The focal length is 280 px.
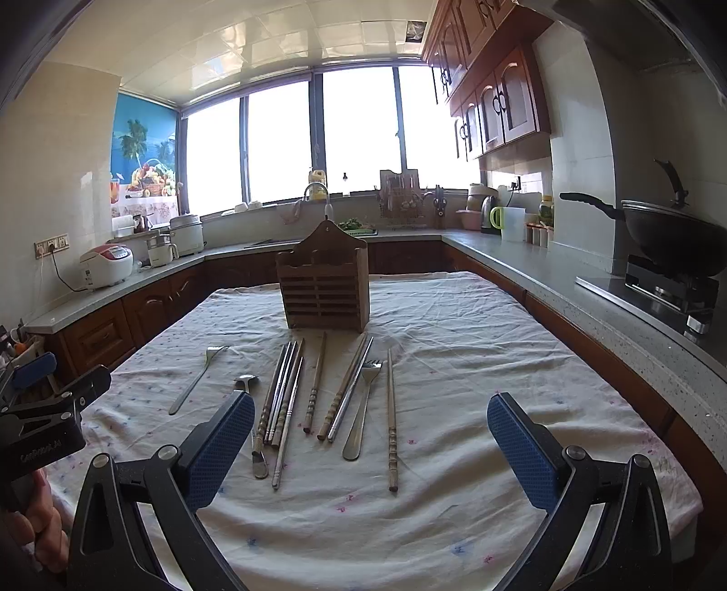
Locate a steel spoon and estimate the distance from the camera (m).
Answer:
(260, 468), 0.206 m

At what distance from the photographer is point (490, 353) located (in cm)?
36.5

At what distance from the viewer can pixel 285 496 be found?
18.0 centimetres

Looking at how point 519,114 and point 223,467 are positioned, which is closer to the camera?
point 223,467

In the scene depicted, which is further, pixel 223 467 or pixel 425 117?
pixel 425 117

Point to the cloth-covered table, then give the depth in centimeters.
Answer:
(477, 364), 34.5 centimeters

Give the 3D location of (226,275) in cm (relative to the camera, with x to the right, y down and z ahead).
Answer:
(-87.0, -22.6, 154.9)

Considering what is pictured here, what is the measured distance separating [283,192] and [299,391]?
2163mm

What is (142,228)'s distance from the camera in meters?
1.44

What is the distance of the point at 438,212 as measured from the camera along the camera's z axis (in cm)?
172.3

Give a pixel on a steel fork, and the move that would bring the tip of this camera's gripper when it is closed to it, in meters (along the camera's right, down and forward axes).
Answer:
[196, 380], offset (-0.247, 0.061, 0.208)

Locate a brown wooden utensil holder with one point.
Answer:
(326, 291)

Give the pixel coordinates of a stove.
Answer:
(615,290)

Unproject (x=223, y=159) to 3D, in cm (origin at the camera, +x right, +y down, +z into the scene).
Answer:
(-128.8, -134.5, 196.0)

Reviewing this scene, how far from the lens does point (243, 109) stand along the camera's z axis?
5.860 ft

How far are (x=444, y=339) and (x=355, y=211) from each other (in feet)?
5.50

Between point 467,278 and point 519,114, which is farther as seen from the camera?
point 519,114

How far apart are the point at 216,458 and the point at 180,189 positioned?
9.222ft

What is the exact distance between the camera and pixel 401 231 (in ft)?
5.25

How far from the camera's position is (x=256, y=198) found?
211.1cm

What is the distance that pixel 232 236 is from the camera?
2011 millimetres

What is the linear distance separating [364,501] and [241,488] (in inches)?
4.11
